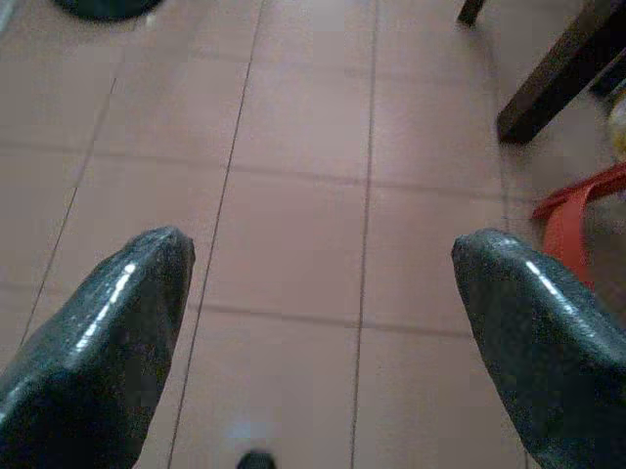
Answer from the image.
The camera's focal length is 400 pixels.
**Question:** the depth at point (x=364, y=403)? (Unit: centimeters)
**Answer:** Its depth is about 66.7 cm.

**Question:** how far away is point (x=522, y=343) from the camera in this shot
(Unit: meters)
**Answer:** That's 0.071 m.

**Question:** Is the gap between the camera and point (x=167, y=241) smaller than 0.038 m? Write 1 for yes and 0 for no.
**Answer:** 0

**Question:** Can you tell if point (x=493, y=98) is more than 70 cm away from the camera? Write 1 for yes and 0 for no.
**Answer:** 1

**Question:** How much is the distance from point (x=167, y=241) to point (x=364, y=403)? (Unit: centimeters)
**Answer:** Somewhere around 66.0 cm.

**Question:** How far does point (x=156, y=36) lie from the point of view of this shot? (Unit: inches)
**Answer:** 36.7 in.

